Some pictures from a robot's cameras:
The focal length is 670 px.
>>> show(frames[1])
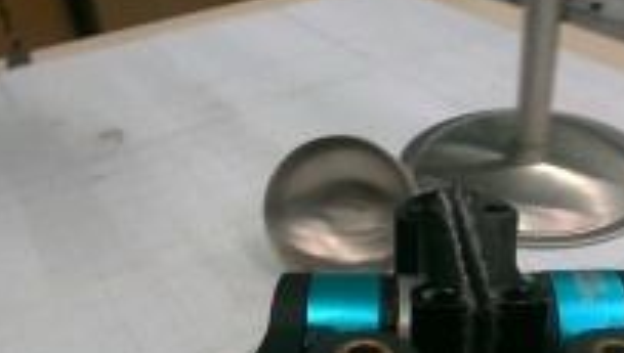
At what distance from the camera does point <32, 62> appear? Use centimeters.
59.9
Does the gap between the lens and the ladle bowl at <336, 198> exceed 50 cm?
No
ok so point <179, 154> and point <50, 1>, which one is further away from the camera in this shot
point <50, 1>
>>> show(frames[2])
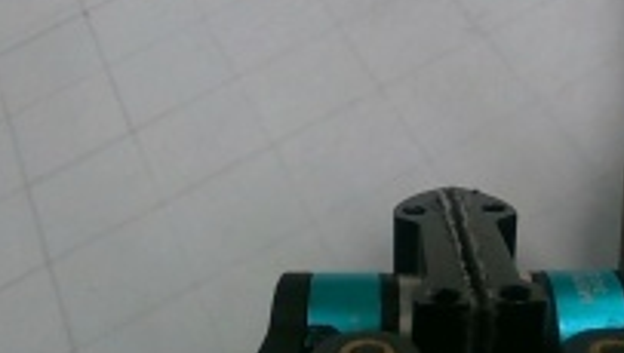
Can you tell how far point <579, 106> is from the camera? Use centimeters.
12.0
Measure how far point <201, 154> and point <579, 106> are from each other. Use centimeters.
7.3
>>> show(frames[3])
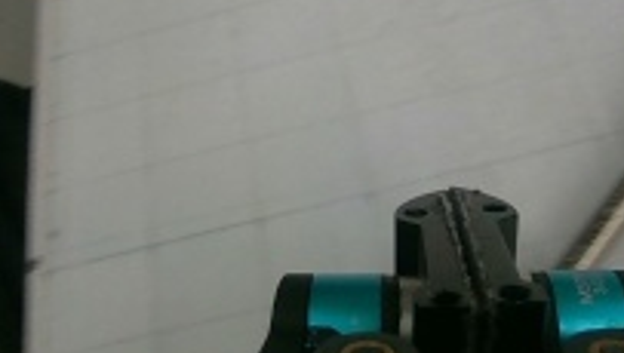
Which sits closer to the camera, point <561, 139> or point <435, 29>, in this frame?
point <561, 139>
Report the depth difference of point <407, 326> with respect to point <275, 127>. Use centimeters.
-7.3
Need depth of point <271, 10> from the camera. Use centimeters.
16.8
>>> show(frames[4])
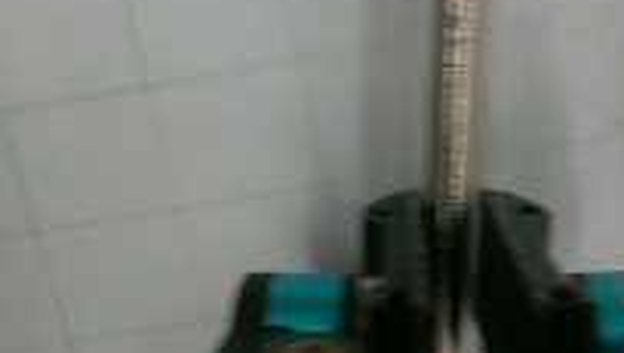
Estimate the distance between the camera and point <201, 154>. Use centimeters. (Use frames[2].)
13.5
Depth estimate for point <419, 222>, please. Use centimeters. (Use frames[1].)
9.3
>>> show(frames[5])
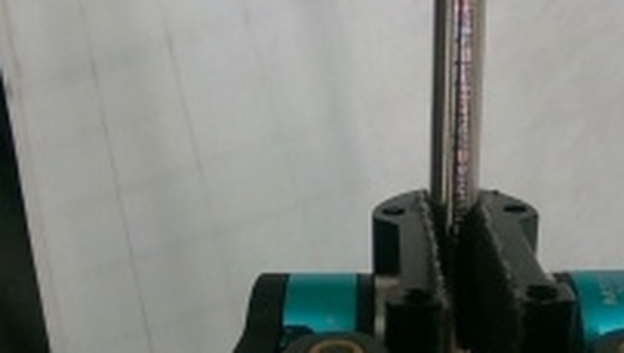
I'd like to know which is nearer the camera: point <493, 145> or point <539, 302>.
point <539, 302>
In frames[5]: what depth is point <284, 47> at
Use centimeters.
19.1
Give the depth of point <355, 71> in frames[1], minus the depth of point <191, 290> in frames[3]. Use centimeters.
38.3
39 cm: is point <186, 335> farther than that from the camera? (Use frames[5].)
No
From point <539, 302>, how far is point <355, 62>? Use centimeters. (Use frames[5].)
12.2
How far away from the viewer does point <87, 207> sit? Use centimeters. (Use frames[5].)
19.0
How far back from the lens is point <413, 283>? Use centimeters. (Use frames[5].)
8.0
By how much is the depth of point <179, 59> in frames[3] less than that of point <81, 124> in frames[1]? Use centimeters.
31.8
